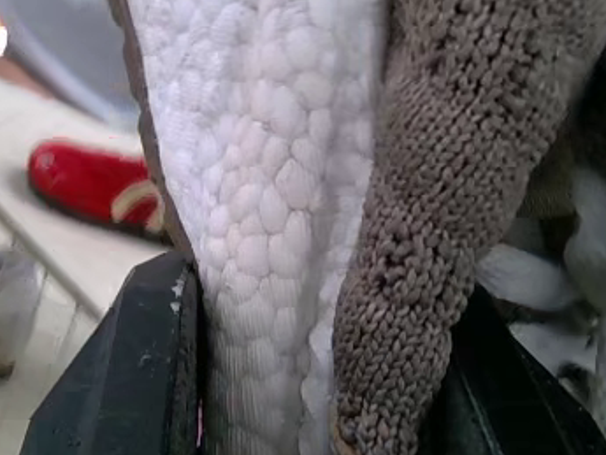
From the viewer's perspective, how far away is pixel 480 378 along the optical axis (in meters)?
0.066

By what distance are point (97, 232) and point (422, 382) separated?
0.455 meters

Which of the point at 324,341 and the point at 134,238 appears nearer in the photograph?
the point at 324,341

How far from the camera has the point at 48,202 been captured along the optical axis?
487 millimetres

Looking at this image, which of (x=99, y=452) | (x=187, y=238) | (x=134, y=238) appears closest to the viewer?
(x=99, y=452)

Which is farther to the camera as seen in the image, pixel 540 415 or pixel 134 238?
pixel 134 238

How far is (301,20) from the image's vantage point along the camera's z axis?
0.228ft

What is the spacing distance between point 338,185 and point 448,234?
13mm

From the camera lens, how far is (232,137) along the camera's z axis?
0.250ft

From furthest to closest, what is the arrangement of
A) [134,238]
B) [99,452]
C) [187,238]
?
[134,238]
[187,238]
[99,452]

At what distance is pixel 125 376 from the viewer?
0.063 meters

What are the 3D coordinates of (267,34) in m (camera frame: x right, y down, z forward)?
(-0.004, -0.020, 0.072)

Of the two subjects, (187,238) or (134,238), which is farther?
(134,238)

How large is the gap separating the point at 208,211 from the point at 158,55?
20 mm

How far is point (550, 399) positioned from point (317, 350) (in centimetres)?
2.2

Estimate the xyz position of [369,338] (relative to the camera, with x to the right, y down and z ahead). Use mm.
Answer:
(6, 10, 65)

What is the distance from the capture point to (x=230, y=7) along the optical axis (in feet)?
0.244

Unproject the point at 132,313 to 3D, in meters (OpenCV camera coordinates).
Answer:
(-0.018, 0.009, 0.071)

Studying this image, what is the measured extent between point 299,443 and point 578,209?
1.52 inches

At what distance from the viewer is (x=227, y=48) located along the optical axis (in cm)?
7.6

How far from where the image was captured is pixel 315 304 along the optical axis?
7.3 cm

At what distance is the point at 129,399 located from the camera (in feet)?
0.201
